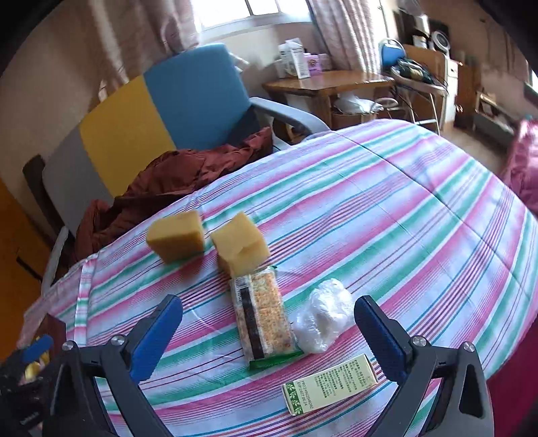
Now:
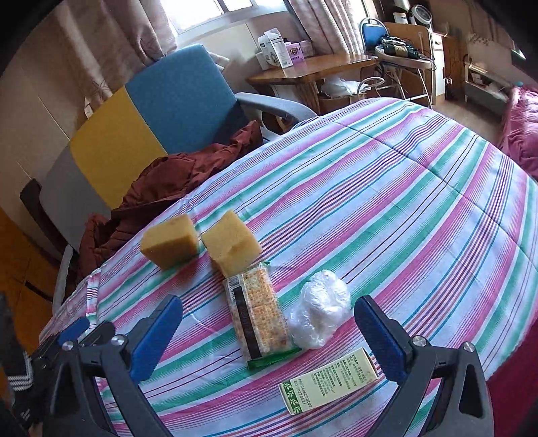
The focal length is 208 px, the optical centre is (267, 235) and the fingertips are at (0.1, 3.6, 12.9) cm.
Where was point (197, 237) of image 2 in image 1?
[204, 234]
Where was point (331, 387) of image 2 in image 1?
[333, 390]
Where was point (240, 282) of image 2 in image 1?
[248, 283]
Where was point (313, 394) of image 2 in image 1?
[315, 396]
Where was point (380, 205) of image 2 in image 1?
[386, 223]
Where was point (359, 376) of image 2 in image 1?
[359, 380]
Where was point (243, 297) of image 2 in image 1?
[250, 298]
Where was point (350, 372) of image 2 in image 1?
[352, 376]
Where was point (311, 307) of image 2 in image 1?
[319, 313]
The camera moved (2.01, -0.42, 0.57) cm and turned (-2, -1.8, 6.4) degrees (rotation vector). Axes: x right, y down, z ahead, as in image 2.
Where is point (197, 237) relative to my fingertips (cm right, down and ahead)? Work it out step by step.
In image 1: (204, 234)
Lens distortion: too large to triangulate
Estimated depth ~ 29.5 cm
Right of the camera ~ -10.4 cm
Down from the camera ~ 0.2 cm
From the fingertips = (right, down, depth) - fingertips = (-10.4, 0.2, 29.5) - (0.1, 3.6, 12.9) = (-10.5, -3.4, 16.6) cm
Between the fingers? no
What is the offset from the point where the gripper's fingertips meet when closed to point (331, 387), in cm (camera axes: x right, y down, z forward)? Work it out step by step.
In image 1: (333, 390)
Lens distortion: too large to triangulate
Estimated depth ~ 11.8 cm
Right of the camera ~ 4.8 cm
Down from the camera ~ 11.3 cm
From the fingertips = (right, down, depth) - fingertips = (4.8, 11.3, 11.8) - (0.1, 3.6, 12.9) = (4.7, 7.7, -1.1) cm
Between the fingers? no
